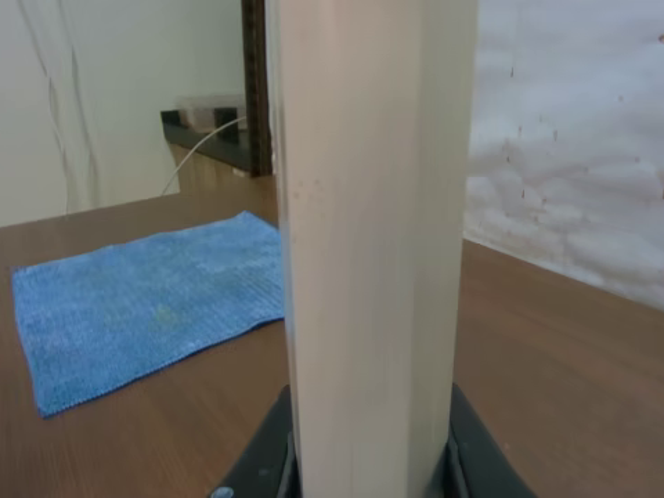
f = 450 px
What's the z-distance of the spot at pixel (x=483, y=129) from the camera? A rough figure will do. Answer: 55 centimetres.
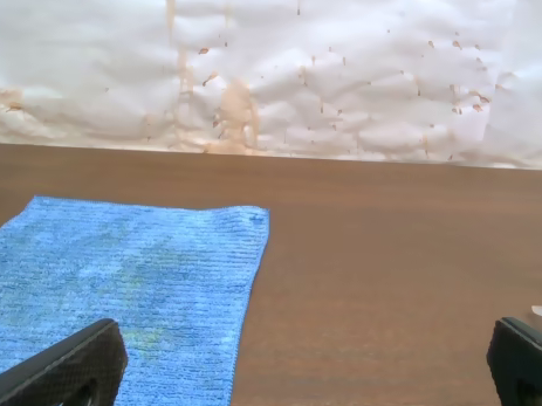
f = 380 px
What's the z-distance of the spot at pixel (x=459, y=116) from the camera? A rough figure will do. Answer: 57 centimetres.
